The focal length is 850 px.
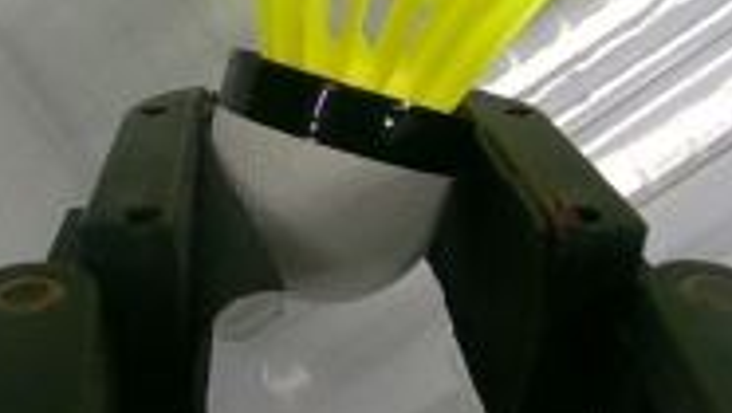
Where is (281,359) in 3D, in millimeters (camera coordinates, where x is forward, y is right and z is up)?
(153, -15, -28)

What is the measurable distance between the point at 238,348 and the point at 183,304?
0.243 feet

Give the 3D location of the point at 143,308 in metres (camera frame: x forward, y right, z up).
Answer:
(0.077, -0.020, -0.009)

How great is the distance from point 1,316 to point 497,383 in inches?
1.97

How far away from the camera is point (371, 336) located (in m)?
0.16

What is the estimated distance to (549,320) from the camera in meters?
0.08

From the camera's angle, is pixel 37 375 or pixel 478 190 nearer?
pixel 37 375

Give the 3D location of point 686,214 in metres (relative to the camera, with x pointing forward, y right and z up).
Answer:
(0.164, 0.059, -0.002)

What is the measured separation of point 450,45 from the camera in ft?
0.30

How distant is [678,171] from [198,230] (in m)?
0.10

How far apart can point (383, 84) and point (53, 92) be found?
2.54 inches

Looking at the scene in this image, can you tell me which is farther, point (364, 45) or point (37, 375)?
point (364, 45)

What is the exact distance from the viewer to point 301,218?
3.71 inches

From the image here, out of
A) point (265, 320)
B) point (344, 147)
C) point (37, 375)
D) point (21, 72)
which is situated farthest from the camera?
point (265, 320)

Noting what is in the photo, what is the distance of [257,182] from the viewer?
9.4 centimetres

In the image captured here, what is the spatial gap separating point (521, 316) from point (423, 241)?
22 mm

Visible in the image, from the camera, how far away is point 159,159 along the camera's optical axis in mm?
90

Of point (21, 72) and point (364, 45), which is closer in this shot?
point (364, 45)

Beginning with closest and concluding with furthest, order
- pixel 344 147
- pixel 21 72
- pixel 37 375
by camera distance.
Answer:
1. pixel 37 375
2. pixel 344 147
3. pixel 21 72

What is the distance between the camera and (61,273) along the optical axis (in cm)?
7.6

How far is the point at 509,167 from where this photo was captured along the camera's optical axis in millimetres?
92

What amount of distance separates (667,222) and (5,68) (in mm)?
120

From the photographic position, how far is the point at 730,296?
7.9 centimetres
